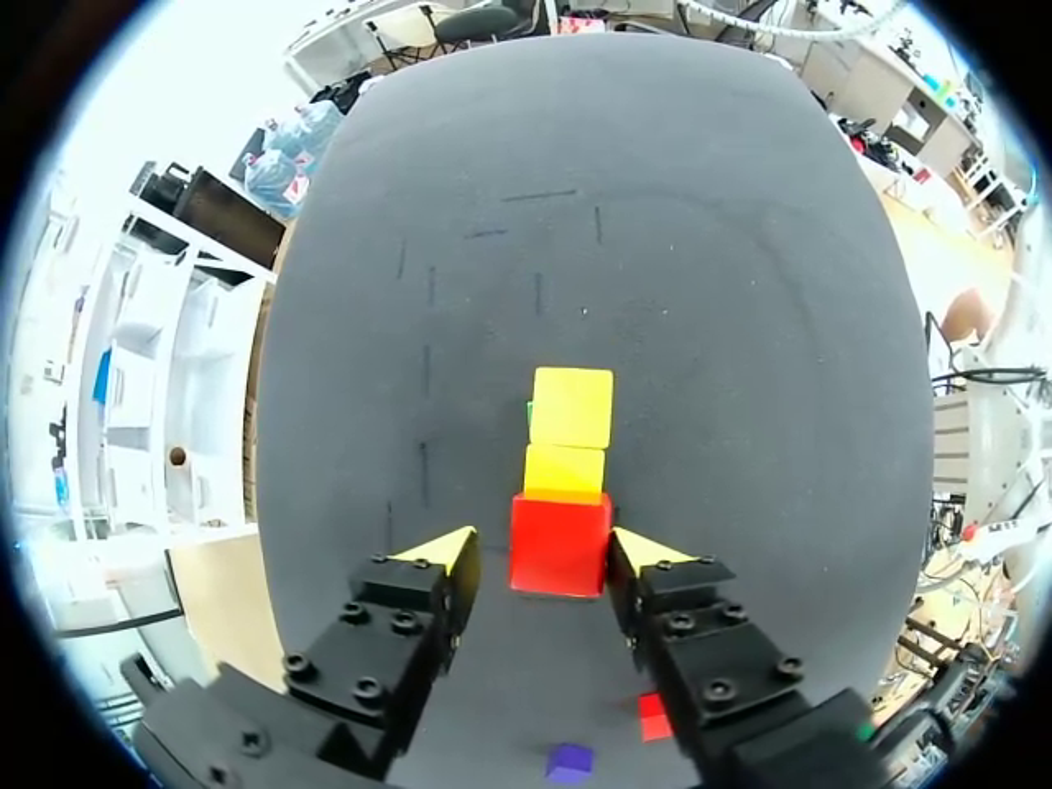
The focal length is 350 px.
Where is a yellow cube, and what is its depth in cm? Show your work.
Position in the image: (571, 398)
Edges: (533, 404), (610, 410)
Size in the image = √((610 − 533)² + (410 − 404)²) = 77 px
Actual size ≈ 3.0 cm
Distance = focal length × actual size / size in the image = 350 × 3.0 / 77 = 13.6 cm
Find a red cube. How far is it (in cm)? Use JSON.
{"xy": [561, 538], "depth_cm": 10.2}
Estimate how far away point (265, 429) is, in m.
0.26
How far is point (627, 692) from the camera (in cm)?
18.7
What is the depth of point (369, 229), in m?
0.27
